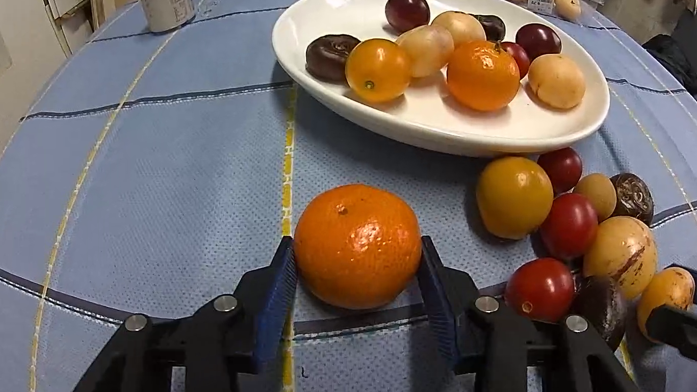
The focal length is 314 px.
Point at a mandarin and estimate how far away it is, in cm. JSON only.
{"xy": [357, 246], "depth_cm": 10.0}
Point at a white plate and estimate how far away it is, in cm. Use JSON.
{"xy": [458, 134], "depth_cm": 12.8}
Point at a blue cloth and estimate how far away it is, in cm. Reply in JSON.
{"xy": [152, 175], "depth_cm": 16.2}
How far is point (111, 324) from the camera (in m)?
0.101
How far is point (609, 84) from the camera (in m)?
0.246
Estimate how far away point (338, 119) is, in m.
0.192
